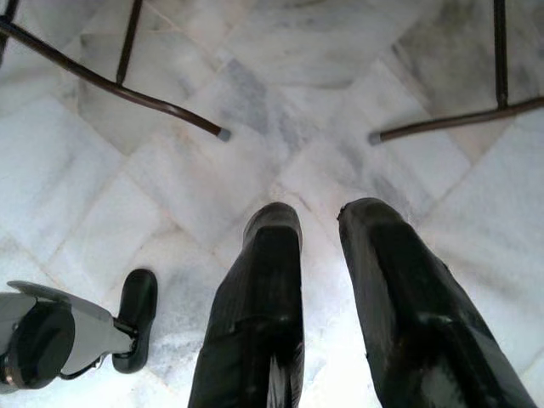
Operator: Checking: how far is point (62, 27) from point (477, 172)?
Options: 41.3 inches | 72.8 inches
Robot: 41.3 inches
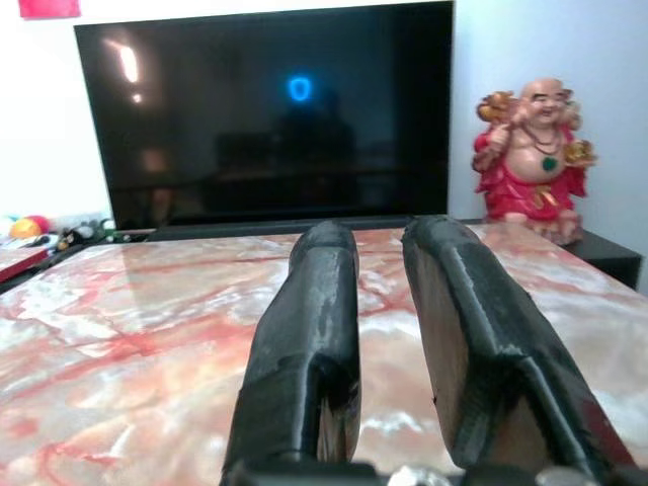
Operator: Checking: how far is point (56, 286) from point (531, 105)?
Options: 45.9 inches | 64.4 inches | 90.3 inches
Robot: 45.9 inches
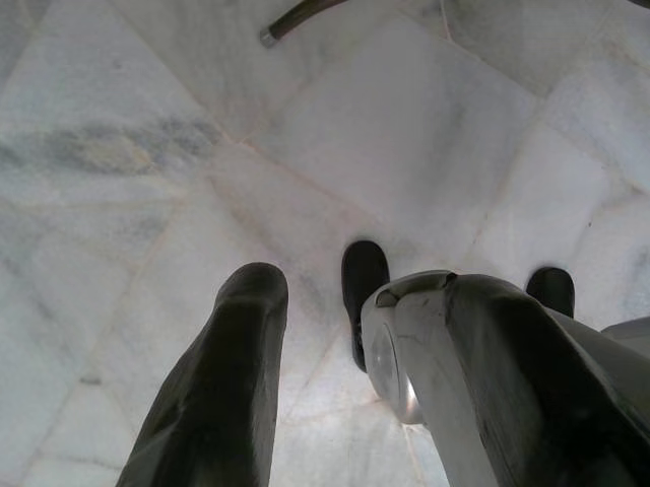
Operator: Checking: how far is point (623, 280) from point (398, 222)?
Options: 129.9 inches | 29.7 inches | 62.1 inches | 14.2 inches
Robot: 14.2 inches
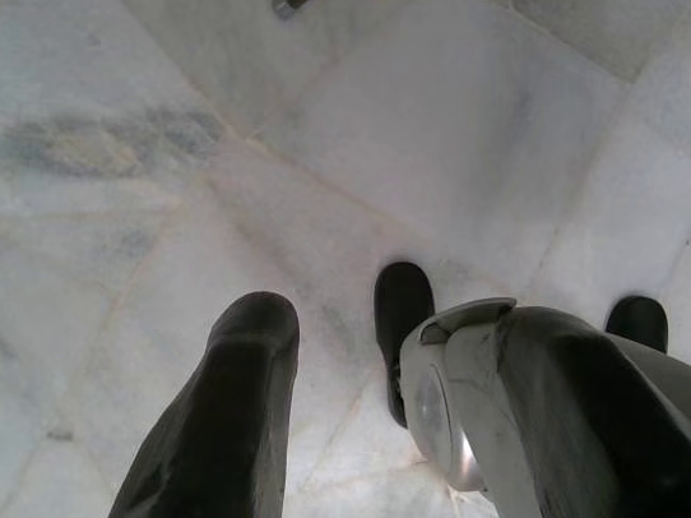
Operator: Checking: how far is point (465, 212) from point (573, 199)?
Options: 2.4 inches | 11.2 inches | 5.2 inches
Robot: 5.2 inches
